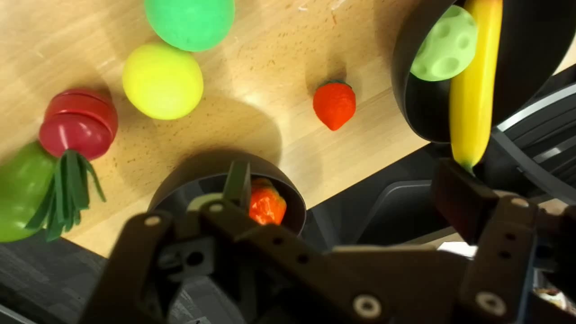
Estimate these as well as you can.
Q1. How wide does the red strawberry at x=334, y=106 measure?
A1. approx. 44 mm

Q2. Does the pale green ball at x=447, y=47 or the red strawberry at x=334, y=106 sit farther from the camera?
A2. the red strawberry

